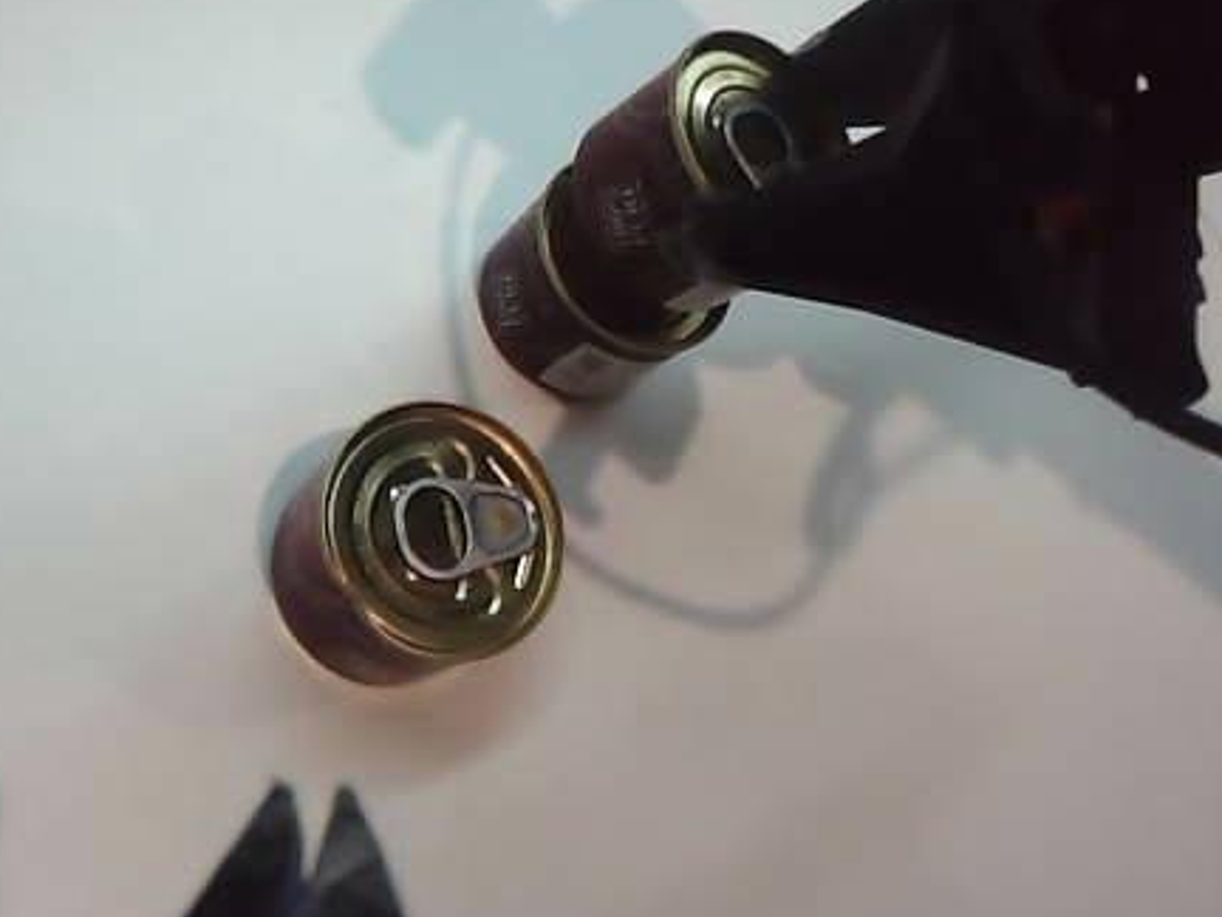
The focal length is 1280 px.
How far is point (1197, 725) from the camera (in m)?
0.371
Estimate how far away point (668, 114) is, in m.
0.263
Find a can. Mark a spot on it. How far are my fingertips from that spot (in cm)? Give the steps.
Where the fingertips would meet: pixel (308, 838), depth ≈ 9.5 cm
Can: pixel (420, 544), depth ≈ 25.6 cm
Forward = object depth - fingertip depth = 25.6 - 9.5 = 16.1 cm
Right of the fingertips ≈ 0.6 cm
Down from the fingertips ≈ 0.6 cm
Distance = √(forward² + right² + down²) = √(16.1² + 0.6² + 0.6²) = 16.1 cm
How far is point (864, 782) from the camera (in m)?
0.318
